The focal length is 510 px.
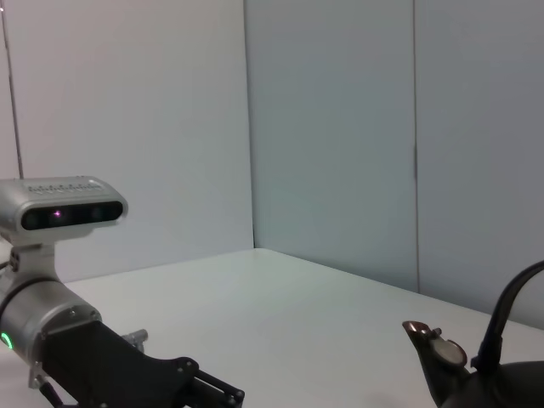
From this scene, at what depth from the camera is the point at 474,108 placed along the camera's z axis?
62.0cm

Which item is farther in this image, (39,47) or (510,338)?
(39,47)

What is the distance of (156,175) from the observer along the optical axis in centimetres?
89.4

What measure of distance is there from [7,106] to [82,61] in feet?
0.427

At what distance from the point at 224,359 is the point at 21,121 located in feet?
1.632

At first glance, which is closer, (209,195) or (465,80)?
(465,80)

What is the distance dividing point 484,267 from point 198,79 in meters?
0.570

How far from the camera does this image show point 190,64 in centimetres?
90.5

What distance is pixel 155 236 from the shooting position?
0.908 meters

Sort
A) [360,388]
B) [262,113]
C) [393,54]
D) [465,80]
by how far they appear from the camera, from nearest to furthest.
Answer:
[360,388] → [465,80] → [393,54] → [262,113]

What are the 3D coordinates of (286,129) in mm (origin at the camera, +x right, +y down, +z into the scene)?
(16, -134, 908)

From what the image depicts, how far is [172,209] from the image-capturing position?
36.19 inches

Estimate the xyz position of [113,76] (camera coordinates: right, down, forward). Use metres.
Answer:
(-0.263, -0.208, 0.832)

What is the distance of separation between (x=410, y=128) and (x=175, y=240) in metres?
0.462

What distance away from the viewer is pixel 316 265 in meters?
0.869

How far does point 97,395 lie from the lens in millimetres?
305

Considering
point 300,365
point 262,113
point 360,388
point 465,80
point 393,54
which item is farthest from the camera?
point 262,113

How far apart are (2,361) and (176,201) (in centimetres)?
43.4

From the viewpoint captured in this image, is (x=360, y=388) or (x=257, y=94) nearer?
(x=360, y=388)

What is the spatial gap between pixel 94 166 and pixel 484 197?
584mm

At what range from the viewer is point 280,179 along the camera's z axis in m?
0.942

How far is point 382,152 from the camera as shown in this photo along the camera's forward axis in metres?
0.745

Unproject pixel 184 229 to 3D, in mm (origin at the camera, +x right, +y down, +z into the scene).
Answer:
(-169, 43, 938)
